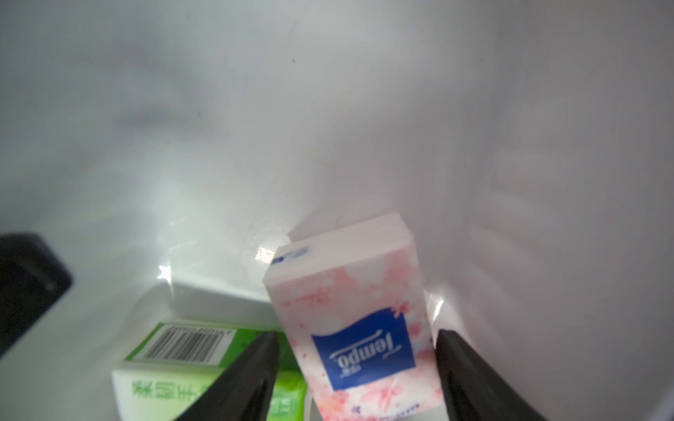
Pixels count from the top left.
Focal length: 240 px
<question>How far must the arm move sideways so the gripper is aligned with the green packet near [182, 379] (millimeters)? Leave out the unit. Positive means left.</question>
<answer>+67</answer>
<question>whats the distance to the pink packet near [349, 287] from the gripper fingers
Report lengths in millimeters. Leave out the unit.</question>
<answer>31</answer>
